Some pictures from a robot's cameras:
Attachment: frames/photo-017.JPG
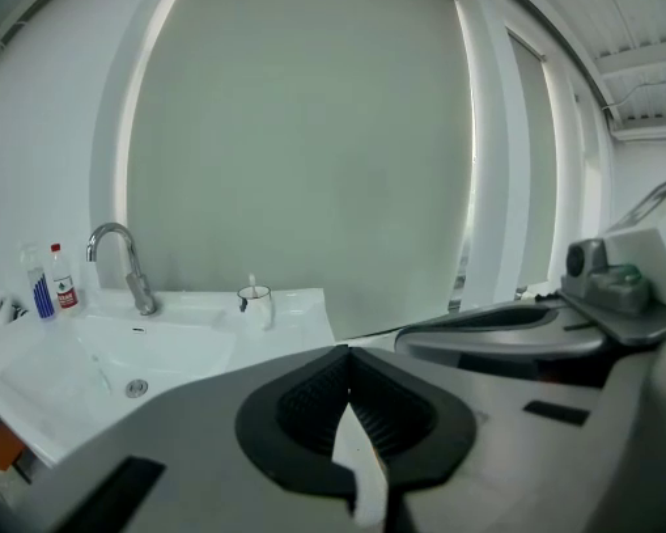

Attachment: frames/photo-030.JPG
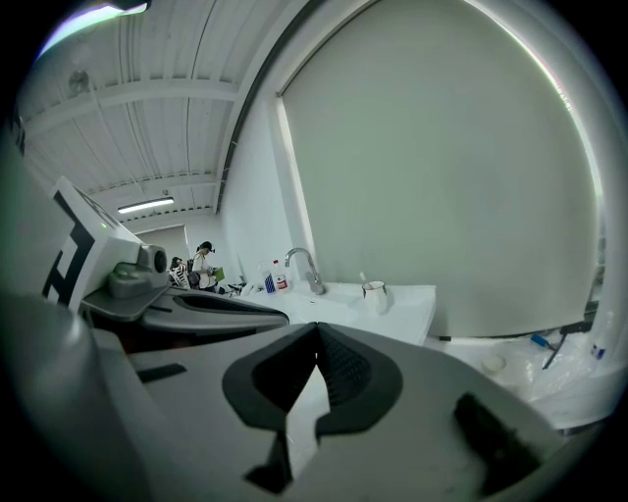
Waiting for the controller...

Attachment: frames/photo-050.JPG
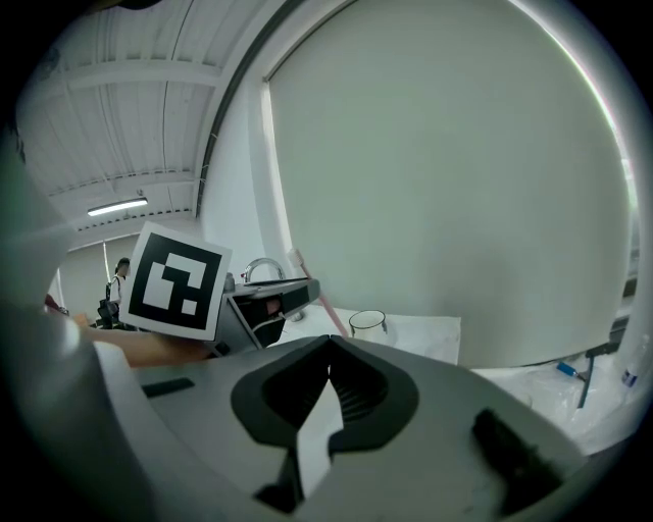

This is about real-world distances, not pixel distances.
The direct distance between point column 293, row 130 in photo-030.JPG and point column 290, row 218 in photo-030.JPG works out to 73.2 cm.
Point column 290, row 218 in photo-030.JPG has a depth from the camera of 99.2 cm.
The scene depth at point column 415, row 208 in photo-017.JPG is 79.6 cm.
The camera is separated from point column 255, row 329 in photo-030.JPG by 8.6 cm.
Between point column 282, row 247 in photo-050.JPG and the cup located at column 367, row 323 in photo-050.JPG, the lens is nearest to the cup located at column 367, row 323 in photo-050.JPG.
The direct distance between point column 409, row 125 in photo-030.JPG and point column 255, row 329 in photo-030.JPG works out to 82.2 cm.
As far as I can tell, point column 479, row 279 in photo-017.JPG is 86.2 cm from the camera.
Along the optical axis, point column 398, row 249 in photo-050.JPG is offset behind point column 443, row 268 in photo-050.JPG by 8.1 cm.
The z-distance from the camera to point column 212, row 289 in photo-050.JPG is 8.4 cm.
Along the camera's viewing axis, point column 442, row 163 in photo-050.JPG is 35.0 cm out.
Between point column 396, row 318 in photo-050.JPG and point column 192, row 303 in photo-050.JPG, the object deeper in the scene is point column 396, row 318 in photo-050.JPG.
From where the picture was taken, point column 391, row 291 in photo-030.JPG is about 48.1 cm away.
